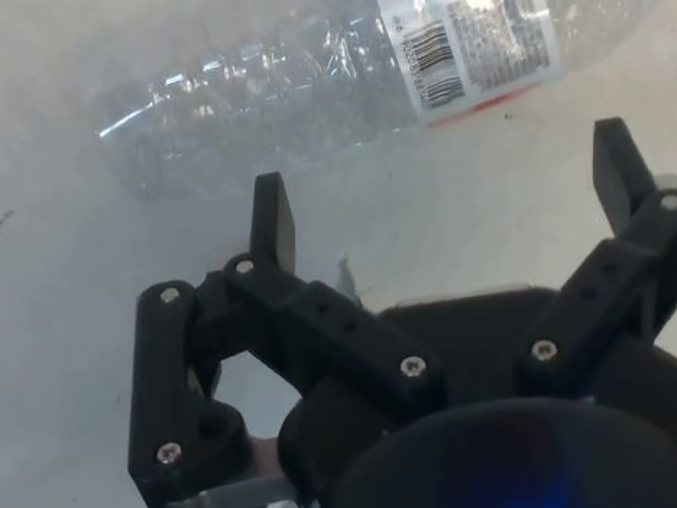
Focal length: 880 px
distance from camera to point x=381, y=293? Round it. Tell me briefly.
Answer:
From the viewpoint of this photo, point x=381, y=293 is 43 centimetres away.
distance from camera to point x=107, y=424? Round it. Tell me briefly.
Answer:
From the viewpoint of this photo, point x=107, y=424 is 49 centimetres away.
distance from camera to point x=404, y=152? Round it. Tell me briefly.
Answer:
From the viewpoint of this photo, point x=404, y=152 is 38 centimetres away.
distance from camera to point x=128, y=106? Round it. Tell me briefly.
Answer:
From the viewpoint of this photo, point x=128, y=106 is 29 centimetres away.
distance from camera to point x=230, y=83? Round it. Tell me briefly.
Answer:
From the viewpoint of this photo, point x=230, y=83 is 29 centimetres away.
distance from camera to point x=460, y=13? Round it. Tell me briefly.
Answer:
From the viewpoint of this photo, point x=460, y=13 is 27 centimetres away.
